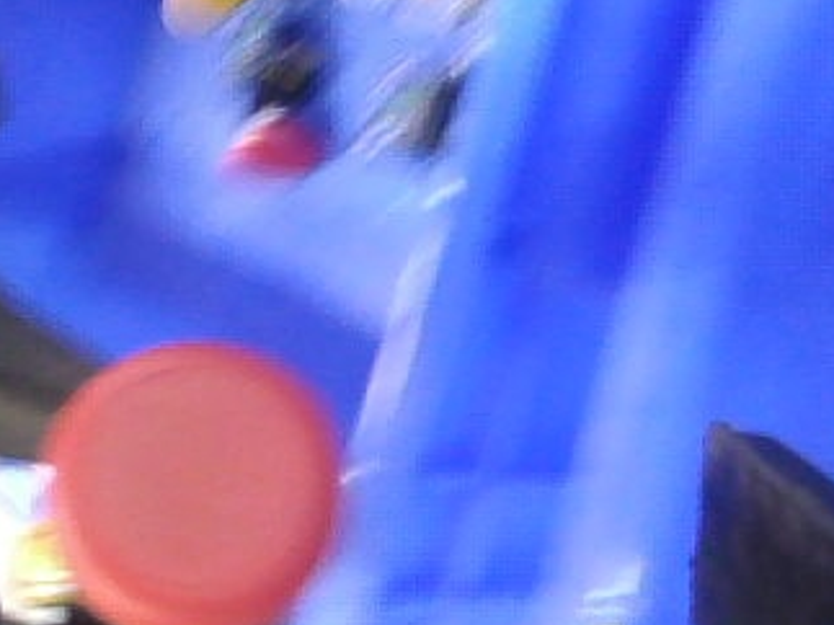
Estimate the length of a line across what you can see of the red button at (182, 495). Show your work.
Physical size ≈ 3.2 cm
Edges: (52, 495), (336, 495)
Size in pixels = 336 − 52 = 284 px
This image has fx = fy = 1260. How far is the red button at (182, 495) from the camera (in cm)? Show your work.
Distance = focal length × physical size ÷ size in pixels = 1260 × 3.2 ÷ 284 = 14.2 cm
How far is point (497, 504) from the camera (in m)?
0.25
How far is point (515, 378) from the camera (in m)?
0.25
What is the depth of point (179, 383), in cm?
15.1
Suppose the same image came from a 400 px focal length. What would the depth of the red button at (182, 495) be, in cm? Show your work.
Distance = focal length × physical size ÷ size in pixels = 400 × 3.2 ÷ 284 = 4.5 cm
